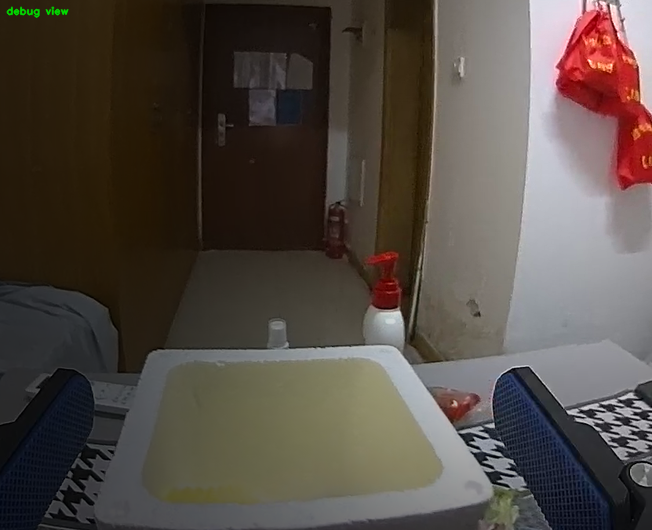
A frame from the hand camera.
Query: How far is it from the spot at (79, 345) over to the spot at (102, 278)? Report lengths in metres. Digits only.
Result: 0.26
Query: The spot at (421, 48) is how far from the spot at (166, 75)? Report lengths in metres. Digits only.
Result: 1.35
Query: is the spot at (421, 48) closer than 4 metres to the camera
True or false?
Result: True
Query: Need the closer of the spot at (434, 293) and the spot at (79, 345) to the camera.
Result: spot at (79, 345)
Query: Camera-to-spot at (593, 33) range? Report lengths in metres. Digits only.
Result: 1.23
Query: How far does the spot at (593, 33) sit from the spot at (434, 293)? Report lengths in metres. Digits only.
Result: 1.31
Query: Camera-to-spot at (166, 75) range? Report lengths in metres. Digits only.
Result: 2.11
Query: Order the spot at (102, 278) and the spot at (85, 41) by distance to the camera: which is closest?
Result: spot at (85, 41)
